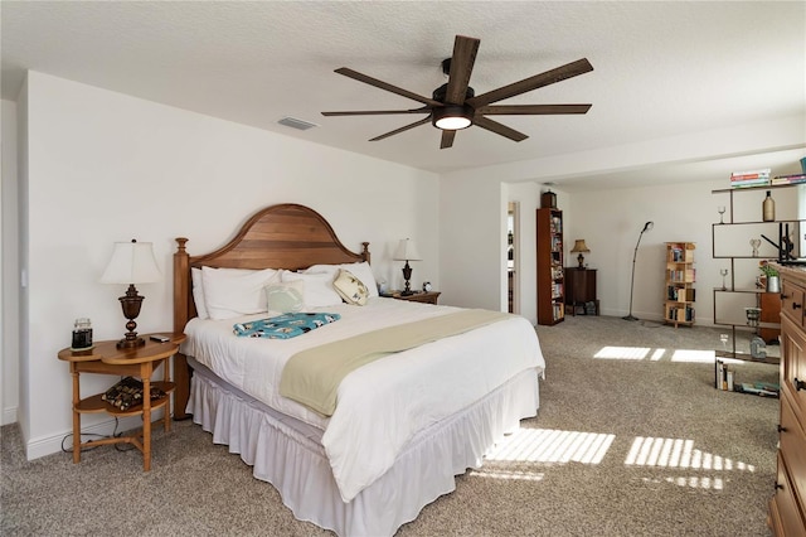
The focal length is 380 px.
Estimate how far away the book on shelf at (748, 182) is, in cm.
323.4
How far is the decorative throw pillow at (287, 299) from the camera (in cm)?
300.4
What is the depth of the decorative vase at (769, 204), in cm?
319.9
